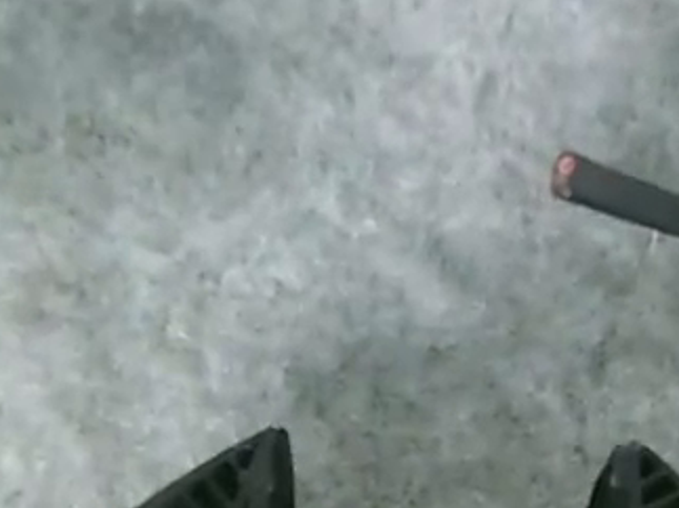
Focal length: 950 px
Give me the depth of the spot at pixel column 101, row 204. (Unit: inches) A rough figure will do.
5
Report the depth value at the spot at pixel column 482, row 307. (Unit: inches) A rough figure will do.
5
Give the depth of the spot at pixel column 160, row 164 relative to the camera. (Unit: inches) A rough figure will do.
5
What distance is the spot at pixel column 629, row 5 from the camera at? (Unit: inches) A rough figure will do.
5
